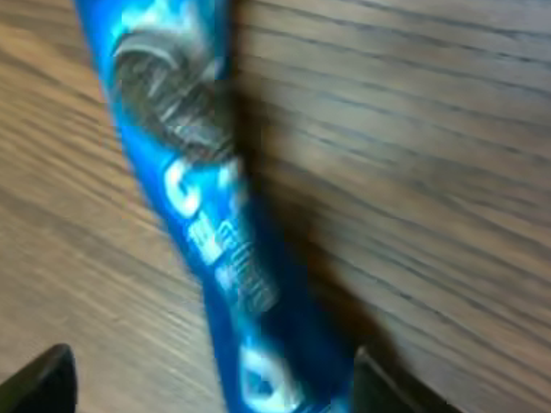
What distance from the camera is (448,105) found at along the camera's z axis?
0.15 m

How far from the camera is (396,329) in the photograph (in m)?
0.17

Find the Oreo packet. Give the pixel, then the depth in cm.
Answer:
[202,189], 14.4 cm

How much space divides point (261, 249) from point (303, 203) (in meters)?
0.03

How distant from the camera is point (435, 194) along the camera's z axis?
0.16m

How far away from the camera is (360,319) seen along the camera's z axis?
0.570 feet

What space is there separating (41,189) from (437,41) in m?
0.17

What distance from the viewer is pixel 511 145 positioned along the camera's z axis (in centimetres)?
14.7

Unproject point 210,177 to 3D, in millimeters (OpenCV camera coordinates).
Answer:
(-20, -9, 144)

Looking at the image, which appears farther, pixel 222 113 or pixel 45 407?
pixel 222 113

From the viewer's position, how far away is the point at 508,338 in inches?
6.36

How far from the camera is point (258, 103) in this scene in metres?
0.16

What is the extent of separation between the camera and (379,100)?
0.15m

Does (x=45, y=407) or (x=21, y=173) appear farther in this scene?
(x=21, y=173)

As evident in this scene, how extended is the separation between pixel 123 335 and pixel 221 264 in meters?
0.09

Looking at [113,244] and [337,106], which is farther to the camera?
[113,244]

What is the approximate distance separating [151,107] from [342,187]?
0.226ft

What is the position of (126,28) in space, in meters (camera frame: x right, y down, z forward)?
(-0.044, -0.052, 0.132)
